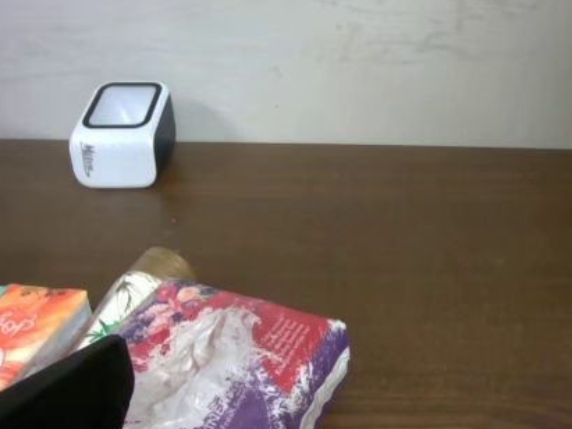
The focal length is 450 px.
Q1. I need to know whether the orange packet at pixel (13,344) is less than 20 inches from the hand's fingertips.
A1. Yes

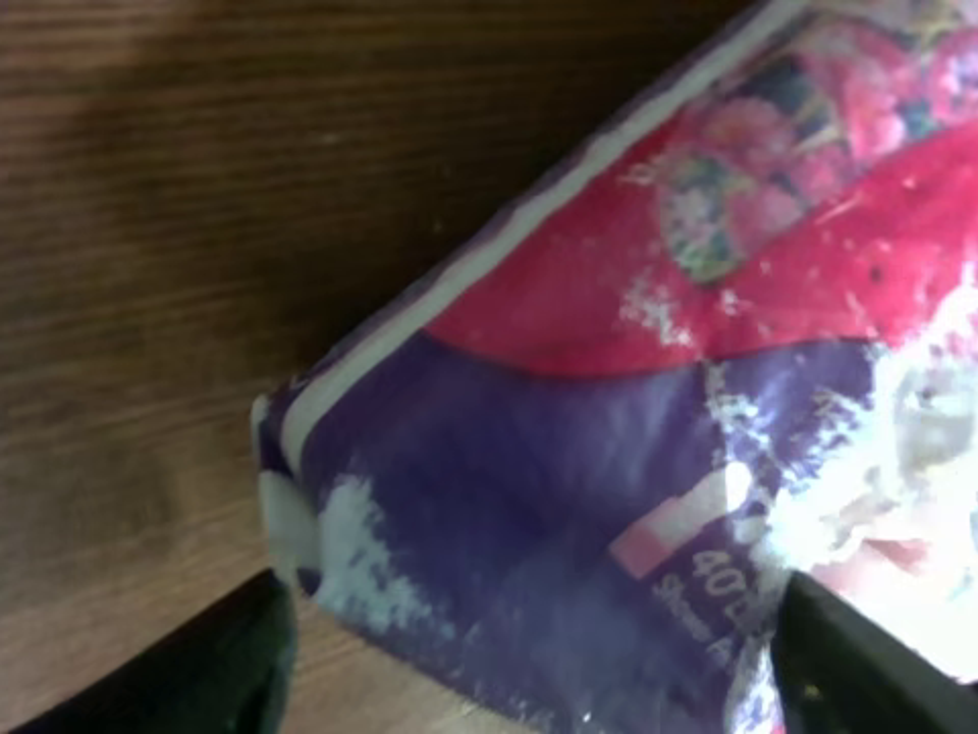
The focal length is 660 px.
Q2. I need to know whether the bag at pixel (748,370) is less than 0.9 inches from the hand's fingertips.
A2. No

